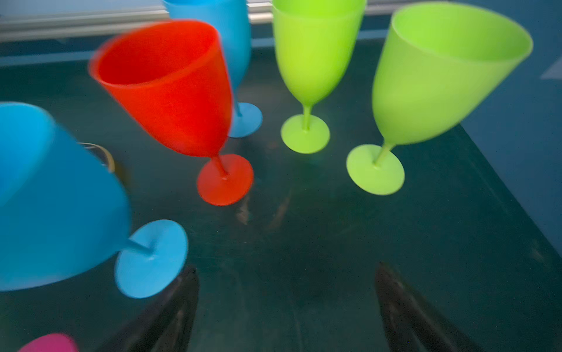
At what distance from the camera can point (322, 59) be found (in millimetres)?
176

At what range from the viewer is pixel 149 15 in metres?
0.375

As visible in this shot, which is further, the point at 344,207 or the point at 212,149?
the point at 344,207

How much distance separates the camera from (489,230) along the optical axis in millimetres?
222

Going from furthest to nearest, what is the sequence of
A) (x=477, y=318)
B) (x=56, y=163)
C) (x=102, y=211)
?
(x=477, y=318), (x=102, y=211), (x=56, y=163)

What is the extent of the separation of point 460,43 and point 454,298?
0.216 meters

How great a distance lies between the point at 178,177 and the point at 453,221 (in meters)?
0.349

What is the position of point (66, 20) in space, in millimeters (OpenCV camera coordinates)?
(-414, -249, 375)

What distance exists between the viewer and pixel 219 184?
26.3cm

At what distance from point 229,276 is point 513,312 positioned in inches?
10.69

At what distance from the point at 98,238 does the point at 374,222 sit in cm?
24.9

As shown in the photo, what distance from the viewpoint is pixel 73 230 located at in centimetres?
10.6

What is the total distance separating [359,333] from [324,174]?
0.157 metres

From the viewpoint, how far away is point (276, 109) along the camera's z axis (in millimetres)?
342

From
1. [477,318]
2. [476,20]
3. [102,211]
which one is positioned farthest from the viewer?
[477,318]

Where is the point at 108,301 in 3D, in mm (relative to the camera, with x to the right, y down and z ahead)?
(-175, 133, 199)

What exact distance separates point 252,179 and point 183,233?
0.102 metres

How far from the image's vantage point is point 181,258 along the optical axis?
0.709ft

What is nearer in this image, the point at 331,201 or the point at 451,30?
the point at 451,30

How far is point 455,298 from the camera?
0.190 m

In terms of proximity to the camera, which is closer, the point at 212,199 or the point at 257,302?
the point at 257,302

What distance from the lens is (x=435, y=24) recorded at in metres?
0.165

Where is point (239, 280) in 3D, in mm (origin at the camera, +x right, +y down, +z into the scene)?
(-45, 116, 205)
